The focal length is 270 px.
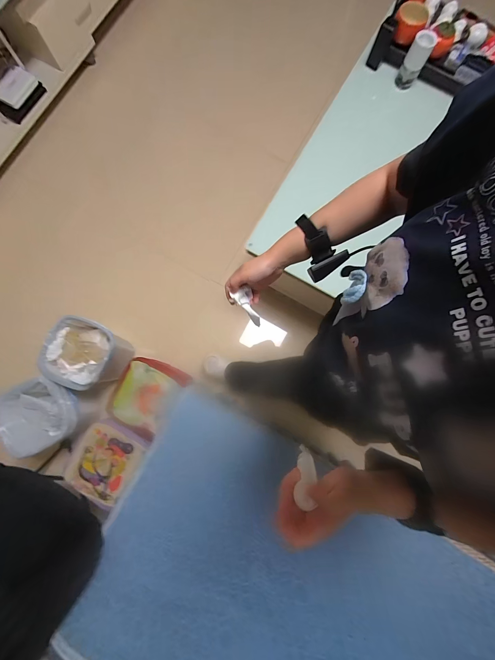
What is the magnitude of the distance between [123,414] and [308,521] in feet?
3.02

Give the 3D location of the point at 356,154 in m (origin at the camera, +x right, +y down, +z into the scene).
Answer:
(0.461, -0.740, 1.167)

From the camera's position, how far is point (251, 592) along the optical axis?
29.51 inches

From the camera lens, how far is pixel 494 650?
70.5 centimetres

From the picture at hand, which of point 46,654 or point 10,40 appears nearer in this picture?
point 46,654

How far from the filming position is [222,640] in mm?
730

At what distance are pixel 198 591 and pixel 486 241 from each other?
41.48 inches

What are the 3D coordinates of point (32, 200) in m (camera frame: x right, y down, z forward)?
(-1.137, -0.675, 1.417)

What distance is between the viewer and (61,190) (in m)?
1.46

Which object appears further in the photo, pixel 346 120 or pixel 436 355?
pixel 346 120

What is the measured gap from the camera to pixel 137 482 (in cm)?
82.5

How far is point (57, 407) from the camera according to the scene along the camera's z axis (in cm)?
98.8

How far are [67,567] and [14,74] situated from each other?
205.4 centimetres

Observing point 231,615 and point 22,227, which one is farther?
point 22,227

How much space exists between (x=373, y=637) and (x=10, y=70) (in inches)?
98.02

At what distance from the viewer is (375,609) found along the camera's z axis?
0.76 metres

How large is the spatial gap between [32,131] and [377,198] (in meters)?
1.78

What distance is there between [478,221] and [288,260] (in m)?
0.27

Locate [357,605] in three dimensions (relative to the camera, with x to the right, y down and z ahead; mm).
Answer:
(321, 810, 763)

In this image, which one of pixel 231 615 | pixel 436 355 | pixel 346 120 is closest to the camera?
pixel 436 355

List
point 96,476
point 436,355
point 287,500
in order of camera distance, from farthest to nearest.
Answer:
point 96,476 > point 287,500 > point 436,355

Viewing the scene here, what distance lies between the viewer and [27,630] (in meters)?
0.79

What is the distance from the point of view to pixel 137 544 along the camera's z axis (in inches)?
31.15
